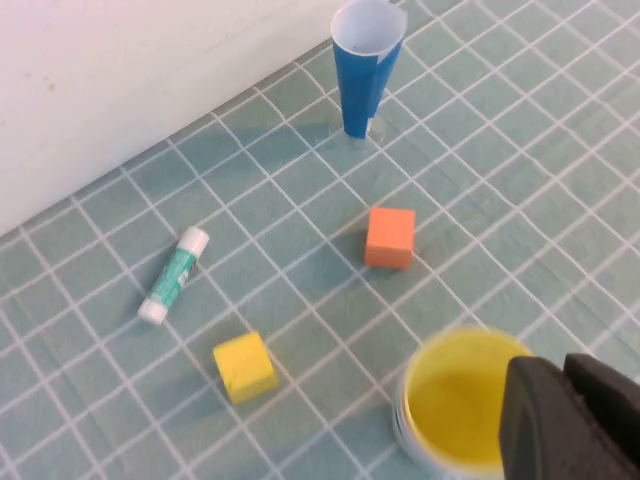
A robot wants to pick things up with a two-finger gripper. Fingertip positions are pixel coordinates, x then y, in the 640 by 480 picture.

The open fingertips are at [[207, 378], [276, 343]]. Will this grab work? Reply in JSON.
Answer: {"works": true}

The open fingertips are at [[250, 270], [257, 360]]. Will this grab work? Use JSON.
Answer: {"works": false, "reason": "finger_hits_object"}

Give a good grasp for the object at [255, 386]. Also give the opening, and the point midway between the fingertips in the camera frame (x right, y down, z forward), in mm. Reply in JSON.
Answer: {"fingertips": [[210, 387], [282, 356]], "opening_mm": 57, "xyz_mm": [-55, 93, 451]}

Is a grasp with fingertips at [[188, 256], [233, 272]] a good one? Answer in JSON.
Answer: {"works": false, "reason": "finger_hits_object"}

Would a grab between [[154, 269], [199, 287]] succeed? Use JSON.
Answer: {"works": true}

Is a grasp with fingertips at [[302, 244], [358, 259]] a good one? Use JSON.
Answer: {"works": false, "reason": "finger_hits_object"}

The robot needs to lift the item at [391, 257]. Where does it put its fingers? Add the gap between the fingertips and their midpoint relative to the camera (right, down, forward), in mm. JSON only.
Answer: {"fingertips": [[352, 241], [421, 248]], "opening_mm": 57, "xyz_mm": [54, -2, 498]}

